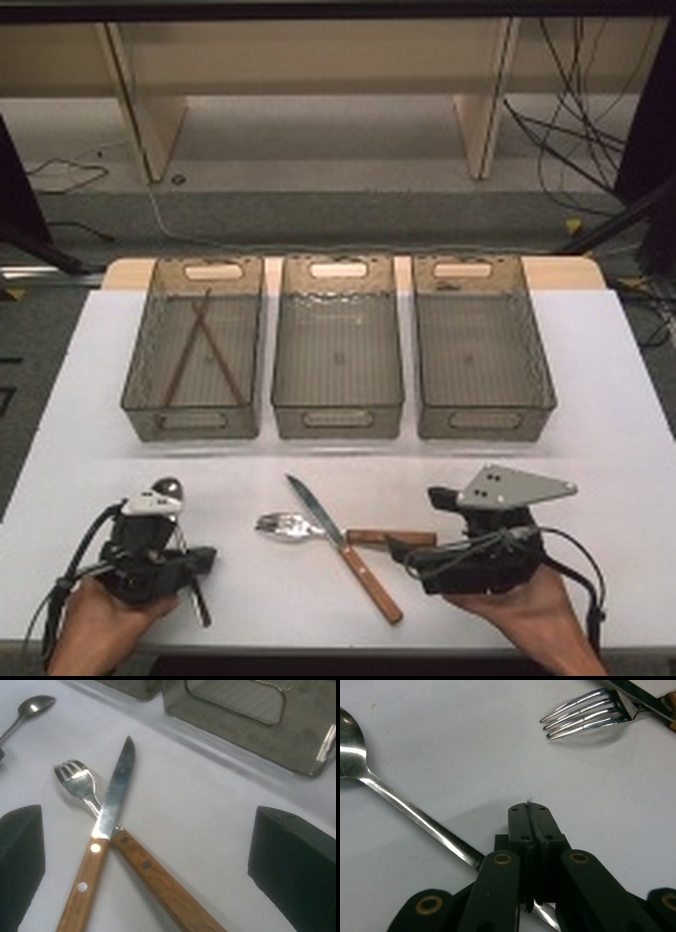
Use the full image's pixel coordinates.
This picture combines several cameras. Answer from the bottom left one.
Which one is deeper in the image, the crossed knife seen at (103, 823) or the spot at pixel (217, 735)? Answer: spot at pixel (217, 735)
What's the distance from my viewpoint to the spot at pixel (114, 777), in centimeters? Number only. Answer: 23
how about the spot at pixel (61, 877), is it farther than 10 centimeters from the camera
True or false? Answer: true
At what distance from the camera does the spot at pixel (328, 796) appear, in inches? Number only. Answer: 9
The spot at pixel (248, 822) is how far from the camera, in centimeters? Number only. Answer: 21
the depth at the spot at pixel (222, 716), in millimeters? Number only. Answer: 248
